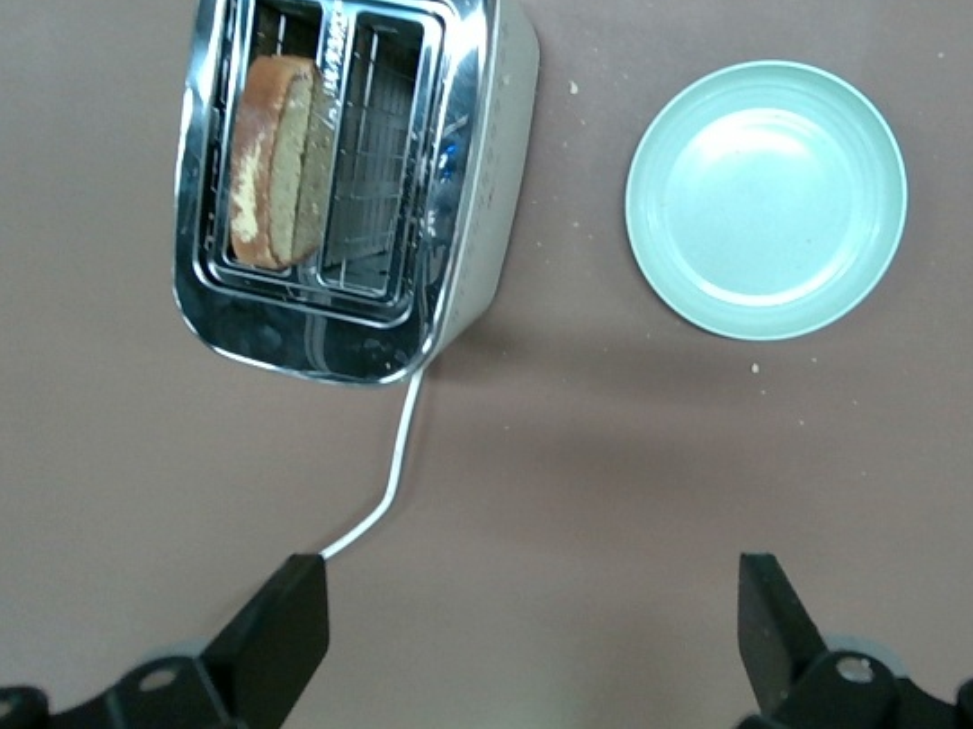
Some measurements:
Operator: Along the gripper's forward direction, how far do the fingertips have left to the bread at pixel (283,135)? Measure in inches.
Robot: 6.5 inches
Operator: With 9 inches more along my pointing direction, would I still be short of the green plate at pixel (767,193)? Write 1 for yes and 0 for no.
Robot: 1
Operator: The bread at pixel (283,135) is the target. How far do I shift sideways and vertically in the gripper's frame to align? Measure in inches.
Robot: left: 4.9 inches / up: 4.9 inches
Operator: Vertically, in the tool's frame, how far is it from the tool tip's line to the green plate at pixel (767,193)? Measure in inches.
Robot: up: 4.5 inches
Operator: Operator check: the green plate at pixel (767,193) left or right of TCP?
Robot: right
